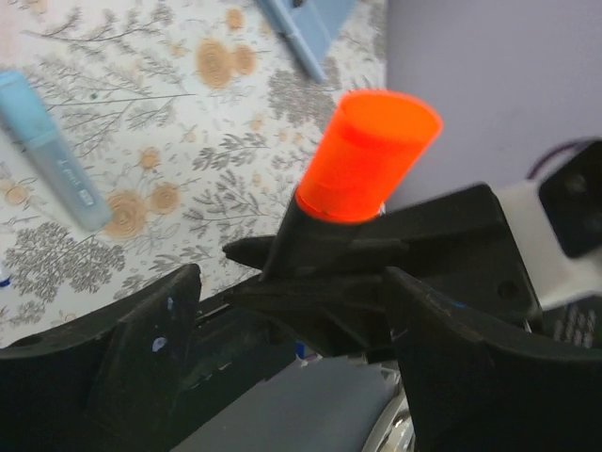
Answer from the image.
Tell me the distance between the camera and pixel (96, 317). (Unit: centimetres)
The camera's distance to pixel (96, 317) comes out to 9.1 centimetres.
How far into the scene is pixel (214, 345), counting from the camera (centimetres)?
From the lens, pixel (214, 345) is about 41.4 centimetres away.
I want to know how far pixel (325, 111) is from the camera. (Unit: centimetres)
Pixel (325, 111) is at a depth of 51.2 centimetres.
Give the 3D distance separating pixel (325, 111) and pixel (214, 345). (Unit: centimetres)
Measured point to point, pixel (325, 111) and pixel (214, 345) are 33.7 centimetres apart.
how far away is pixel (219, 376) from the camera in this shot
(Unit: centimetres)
Relative to the camera, pixel (219, 376) sits at a depth of 42.4 centimetres.
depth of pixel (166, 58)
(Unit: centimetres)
The distance from the camera to pixel (166, 58) is 32.2 centimetres.
